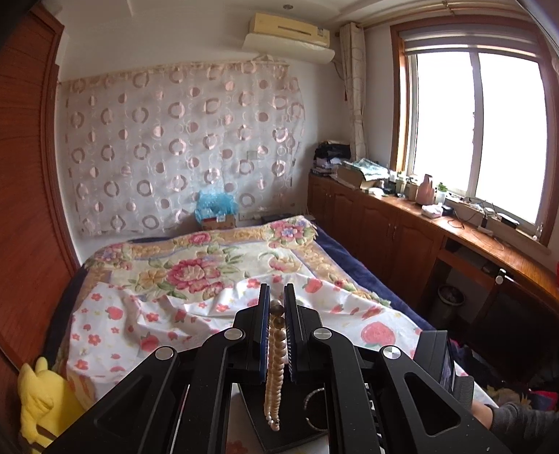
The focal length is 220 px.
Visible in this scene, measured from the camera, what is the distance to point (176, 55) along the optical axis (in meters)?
1.357

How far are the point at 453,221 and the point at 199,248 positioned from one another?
1.651 m

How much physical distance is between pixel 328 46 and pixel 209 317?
2.411 metres

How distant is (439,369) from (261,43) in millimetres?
2198

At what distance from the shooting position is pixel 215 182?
1.982 meters

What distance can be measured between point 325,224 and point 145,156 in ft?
5.911

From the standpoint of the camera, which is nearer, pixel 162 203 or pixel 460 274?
pixel 460 274

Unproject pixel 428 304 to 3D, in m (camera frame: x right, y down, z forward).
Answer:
(1.129, 0.572, 1.343)

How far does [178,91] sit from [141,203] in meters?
1.031

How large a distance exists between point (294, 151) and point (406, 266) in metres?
1.468

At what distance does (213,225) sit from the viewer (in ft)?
5.868

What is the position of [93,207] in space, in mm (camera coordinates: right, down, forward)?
(-1683, -193, 1498)

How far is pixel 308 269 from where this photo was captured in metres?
1.118

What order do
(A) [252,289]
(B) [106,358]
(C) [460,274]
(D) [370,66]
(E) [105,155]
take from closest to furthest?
(B) [106,358]
(A) [252,289]
(C) [460,274]
(E) [105,155]
(D) [370,66]

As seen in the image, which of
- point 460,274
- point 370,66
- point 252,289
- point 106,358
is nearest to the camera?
point 106,358

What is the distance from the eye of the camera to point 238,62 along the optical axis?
158.7 centimetres

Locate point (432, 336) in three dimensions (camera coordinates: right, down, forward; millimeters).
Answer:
(143, 100, 153)

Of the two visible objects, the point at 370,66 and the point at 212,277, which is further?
the point at 370,66

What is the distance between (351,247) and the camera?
74.14 inches

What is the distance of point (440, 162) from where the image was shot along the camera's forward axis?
4.873 ft

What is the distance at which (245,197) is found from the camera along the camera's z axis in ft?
6.973

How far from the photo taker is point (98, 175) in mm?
1437

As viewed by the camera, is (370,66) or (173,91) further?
(370,66)
